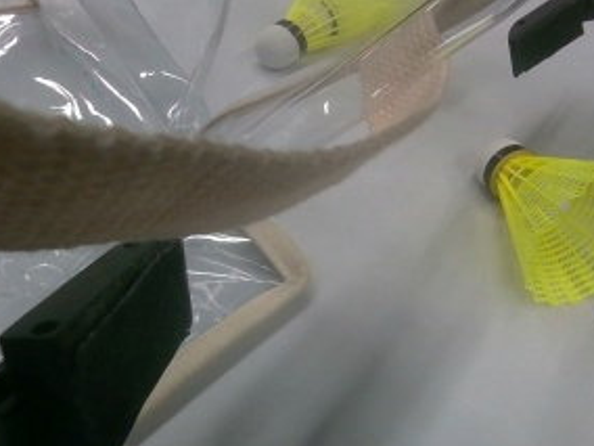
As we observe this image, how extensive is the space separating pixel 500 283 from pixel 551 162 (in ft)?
0.183

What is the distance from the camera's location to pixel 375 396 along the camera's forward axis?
15.0 cm

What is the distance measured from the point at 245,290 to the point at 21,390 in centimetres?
10.5

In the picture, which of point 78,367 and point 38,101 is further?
point 38,101

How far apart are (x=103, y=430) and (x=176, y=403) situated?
3.03 inches

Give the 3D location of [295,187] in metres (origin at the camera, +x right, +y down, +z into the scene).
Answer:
(0.000, -0.005, 0.061)

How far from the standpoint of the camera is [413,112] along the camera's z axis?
0.087 meters

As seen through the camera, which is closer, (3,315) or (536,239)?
(3,315)

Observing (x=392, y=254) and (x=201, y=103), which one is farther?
(x=201, y=103)

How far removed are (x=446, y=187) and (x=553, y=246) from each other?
2.22 inches

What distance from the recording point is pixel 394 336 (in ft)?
0.541

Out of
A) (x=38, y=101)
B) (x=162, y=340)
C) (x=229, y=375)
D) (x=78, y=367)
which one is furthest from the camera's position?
(x=38, y=101)

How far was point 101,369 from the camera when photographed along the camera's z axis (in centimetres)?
6.7

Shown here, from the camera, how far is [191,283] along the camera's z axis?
0.166 meters

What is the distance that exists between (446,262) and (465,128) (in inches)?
4.03

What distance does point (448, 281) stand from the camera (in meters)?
0.183

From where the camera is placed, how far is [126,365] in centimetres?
7.4

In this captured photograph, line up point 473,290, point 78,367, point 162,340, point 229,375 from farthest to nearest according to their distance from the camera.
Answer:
point 473,290 > point 229,375 > point 162,340 > point 78,367

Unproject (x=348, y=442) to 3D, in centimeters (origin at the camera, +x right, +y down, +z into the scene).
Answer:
(1.6, 6.8, 14.0)

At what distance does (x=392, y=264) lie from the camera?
0.186m

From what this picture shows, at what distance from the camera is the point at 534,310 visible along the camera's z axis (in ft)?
0.585

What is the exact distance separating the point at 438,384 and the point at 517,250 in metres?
0.066

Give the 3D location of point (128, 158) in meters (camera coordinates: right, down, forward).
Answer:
(-0.015, -0.006, 0.041)
